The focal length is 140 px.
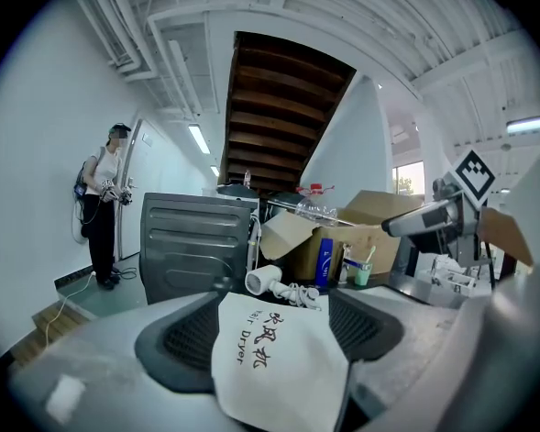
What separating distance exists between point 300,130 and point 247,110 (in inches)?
28.61

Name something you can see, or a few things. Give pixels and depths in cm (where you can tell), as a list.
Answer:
- dryer (263, 280): 36.8 cm
- bag (277, 360)

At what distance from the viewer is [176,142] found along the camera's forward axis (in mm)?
2469

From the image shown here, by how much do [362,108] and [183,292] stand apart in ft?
6.814

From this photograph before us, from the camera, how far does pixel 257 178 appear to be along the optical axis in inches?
94.34

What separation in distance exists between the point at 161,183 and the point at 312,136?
273.7 cm

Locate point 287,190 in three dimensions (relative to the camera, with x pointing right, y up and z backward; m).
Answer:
(0.319, 0.473, -2.506)

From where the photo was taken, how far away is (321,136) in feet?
5.419

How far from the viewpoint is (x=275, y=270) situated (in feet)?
1.419

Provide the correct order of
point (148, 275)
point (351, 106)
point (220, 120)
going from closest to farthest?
point (148, 275) < point (351, 106) < point (220, 120)

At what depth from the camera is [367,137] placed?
1.051 metres

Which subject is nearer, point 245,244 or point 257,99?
point 245,244

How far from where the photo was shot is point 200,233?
556 mm

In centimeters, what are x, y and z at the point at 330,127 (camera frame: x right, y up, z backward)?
(83.8, 125.4, -166.4)

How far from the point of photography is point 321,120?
1483 millimetres

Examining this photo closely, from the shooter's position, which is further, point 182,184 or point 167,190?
point 182,184

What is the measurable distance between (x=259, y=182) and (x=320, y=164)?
1.062m

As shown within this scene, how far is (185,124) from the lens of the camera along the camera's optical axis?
2.056 m
